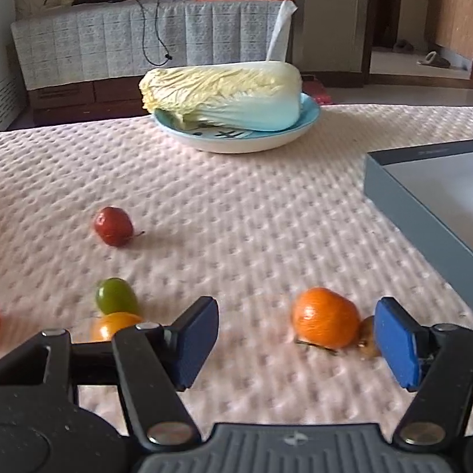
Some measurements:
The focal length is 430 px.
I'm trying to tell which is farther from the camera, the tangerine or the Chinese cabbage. The Chinese cabbage is farther.
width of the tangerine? roughly 4.3 centimetres
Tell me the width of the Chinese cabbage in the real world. Close to 7.3 centimetres.
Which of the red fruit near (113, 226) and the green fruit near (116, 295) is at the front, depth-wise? The green fruit is closest.
